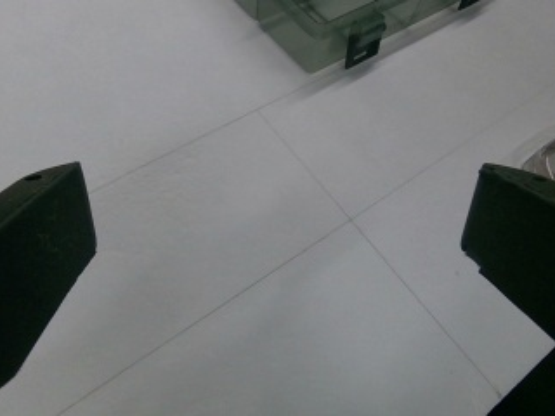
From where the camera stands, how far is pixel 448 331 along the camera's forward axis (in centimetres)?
18.9

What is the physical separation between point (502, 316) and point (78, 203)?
202 mm

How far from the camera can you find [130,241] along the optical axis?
0.19 meters

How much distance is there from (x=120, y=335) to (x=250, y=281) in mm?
66

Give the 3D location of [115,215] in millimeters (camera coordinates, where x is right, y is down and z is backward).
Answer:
(-87, 4, -196)

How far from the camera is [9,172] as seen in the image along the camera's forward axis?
0.20 meters

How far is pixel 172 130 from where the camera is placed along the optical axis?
0.23m

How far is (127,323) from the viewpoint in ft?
0.56

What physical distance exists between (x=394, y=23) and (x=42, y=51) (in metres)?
0.24

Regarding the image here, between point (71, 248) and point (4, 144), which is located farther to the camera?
point (4, 144)

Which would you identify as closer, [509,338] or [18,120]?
[509,338]

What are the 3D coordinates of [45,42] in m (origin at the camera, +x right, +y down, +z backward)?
(-0.161, -0.115, -0.248)

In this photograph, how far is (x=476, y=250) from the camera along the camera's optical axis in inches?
3.55

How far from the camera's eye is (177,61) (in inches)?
9.93

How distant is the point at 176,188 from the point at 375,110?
0.14 metres

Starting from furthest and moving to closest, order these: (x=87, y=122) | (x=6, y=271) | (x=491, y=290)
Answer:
(x=87, y=122)
(x=491, y=290)
(x=6, y=271)

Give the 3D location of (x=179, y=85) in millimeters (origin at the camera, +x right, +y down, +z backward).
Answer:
(-65, -80, -242)

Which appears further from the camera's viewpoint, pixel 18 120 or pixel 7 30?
pixel 7 30

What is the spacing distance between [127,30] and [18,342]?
25.8cm

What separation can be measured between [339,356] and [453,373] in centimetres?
5.4

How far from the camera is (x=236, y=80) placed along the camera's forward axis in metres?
0.25

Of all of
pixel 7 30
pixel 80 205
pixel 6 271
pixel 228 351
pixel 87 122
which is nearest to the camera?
pixel 6 271

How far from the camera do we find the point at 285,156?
0.740 feet
